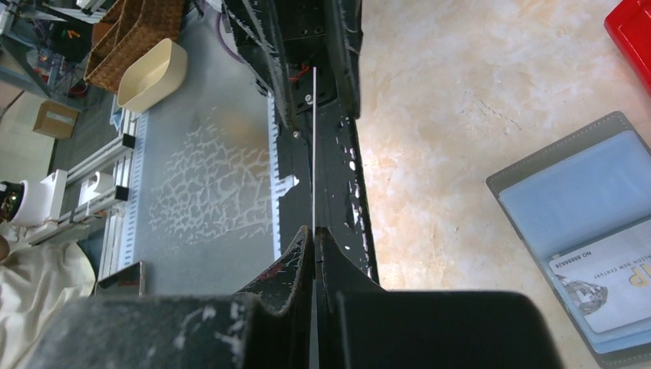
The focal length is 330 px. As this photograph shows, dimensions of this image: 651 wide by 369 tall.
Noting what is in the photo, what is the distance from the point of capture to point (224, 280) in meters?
0.455

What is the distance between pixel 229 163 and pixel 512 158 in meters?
0.384

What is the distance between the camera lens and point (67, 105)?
136.21 inches

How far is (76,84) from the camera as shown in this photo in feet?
10.967

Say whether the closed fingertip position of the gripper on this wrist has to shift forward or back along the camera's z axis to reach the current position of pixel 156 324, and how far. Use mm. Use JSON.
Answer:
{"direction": "back", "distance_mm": 117}

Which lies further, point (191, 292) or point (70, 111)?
point (70, 111)

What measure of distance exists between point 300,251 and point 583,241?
24.4cm

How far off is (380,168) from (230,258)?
0.242 meters

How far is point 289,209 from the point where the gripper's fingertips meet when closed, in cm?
27.6

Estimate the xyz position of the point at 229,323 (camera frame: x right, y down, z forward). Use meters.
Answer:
(-0.009, 0.013, 0.032)

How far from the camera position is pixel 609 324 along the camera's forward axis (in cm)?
22.2

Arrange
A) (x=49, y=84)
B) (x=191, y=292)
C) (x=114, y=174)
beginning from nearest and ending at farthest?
(x=191, y=292), (x=114, y=174), (x=49, y=84)

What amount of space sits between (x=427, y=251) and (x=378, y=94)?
0.194 m

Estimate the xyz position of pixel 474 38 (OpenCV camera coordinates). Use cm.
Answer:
(15.6, -15.6, 34.6)

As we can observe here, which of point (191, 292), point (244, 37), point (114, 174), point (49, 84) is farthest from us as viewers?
point (49, 84)

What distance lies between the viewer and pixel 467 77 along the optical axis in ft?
1.113

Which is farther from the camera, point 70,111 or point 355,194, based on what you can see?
point 70,111

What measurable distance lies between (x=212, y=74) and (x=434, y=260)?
19.91 inches

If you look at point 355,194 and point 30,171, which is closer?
point 355,194

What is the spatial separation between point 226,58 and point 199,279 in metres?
0.380

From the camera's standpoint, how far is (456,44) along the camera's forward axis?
0.356 metres

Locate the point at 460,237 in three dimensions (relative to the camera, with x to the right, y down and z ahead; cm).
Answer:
(12.4, 4.6, 30.6)

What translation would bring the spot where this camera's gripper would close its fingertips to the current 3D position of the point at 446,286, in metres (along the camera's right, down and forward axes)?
(0.114, 0.070, 0.153)

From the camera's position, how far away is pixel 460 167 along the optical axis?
0.321m

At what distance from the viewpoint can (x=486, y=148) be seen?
0.312 metres

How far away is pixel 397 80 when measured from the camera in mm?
387

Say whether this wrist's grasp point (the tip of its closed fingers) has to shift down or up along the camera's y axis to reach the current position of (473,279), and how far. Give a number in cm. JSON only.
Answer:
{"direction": "down", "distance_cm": 6.1}
